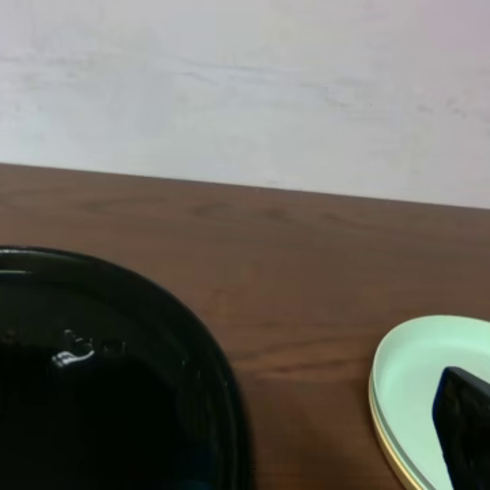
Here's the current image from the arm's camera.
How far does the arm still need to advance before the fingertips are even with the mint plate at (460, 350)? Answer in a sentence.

Ignoring sideways offset, the mint plate at (460, 350) is ahead of the fingertips along the approach axis by 21cm.

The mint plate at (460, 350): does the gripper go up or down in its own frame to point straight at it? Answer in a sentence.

In the gripper's frame, pointing straight at the mint plate at (460, 350) requires the gripper to move down.

